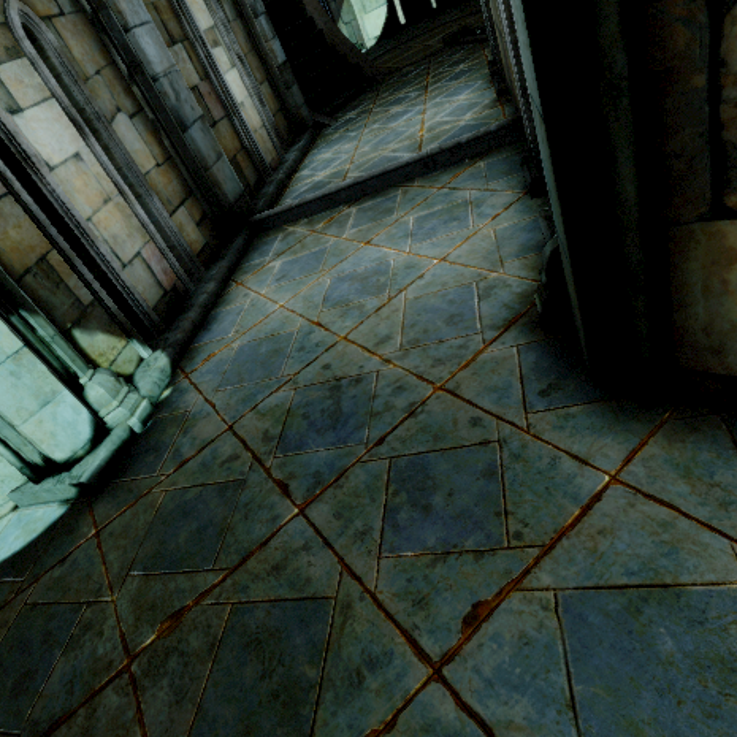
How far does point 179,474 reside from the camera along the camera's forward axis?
2948 millimetres

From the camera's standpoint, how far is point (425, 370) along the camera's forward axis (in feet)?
9.31

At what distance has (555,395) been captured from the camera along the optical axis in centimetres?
238

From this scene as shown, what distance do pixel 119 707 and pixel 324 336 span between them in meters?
2.27

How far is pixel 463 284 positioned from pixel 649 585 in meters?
2.06

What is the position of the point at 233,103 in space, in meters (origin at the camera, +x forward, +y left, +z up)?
(6.33, 1.77, 3.46)

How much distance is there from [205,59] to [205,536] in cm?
575

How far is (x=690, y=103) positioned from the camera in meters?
1.39

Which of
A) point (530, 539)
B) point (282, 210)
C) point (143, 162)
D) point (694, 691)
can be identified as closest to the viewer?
point (694, 691)

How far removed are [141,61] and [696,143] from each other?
16.0ft

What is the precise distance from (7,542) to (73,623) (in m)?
1.10

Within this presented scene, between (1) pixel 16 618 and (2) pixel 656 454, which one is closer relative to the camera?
(2) pixel 656 454

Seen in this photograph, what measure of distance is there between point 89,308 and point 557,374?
3.18 m

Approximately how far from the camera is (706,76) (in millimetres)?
1330

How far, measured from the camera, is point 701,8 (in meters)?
1.24

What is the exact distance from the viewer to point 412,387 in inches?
109

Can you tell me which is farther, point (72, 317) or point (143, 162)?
point (143, 162)

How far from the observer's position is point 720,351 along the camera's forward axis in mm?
1864

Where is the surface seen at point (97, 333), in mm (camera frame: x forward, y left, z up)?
(3606, 2020, 264)

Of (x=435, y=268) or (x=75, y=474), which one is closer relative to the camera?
(x=75, y=474)

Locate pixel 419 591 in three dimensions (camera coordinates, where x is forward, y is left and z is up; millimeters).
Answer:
(1925, -177, -815)

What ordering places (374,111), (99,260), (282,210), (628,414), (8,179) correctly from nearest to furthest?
1. (628,414)
2. (8,179)
3. (99,260)
4. (282,210)
5. (374,111)

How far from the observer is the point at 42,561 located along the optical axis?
282cm
